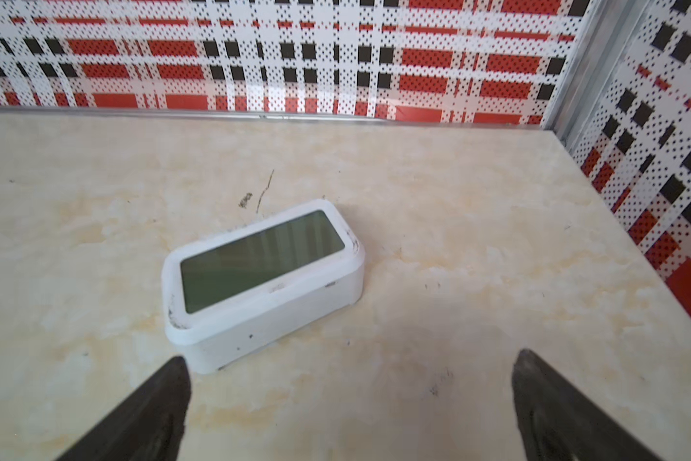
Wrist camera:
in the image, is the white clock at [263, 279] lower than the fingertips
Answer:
No.
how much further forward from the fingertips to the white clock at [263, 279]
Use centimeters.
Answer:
10.7 cm in the pointing direction.
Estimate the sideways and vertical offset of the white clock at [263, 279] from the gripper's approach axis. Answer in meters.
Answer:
It's 0.055 m left and 0.058 m down in the gripper's frame.
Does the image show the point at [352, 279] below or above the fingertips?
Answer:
The point at [352, 279] appears above the fingertips in the image.
